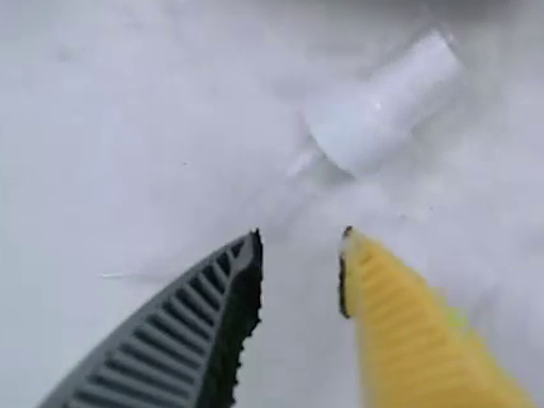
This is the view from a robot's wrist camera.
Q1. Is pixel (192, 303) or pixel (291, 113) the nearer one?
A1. pixel (192, 303)

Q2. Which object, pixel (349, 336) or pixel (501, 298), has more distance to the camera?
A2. Pixel (349, 336) is more distant.

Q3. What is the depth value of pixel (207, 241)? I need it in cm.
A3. Depth: 19.9 cm.

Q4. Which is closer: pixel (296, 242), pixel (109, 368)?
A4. Looks like pixel (109, 368).

